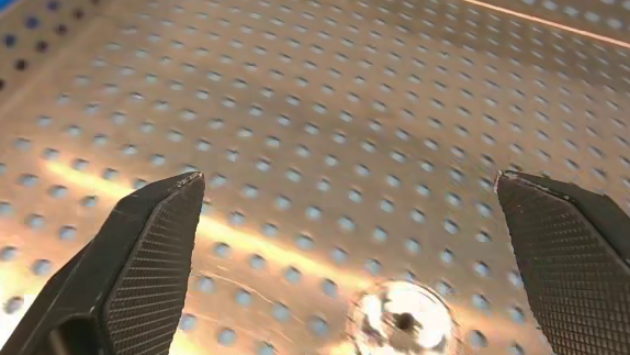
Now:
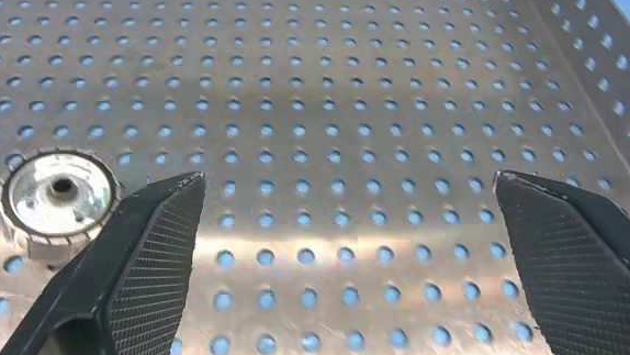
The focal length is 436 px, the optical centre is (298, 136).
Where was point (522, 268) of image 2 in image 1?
on the gripper
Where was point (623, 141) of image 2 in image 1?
out of view
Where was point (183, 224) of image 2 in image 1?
on the gripper
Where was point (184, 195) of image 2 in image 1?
on the gripper
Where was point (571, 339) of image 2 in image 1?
on the gripper
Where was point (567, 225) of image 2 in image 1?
on the gripper
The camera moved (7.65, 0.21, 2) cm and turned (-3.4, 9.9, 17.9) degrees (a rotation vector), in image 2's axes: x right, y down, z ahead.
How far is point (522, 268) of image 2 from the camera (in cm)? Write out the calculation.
In image 1: it moves with the camera, so can't triangulate
Estimated depth ≈ 9.1 cm
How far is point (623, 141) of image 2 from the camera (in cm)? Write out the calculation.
In image 1: out of view, so can't triangulate
Estimated depth ≈ 22.6 cm
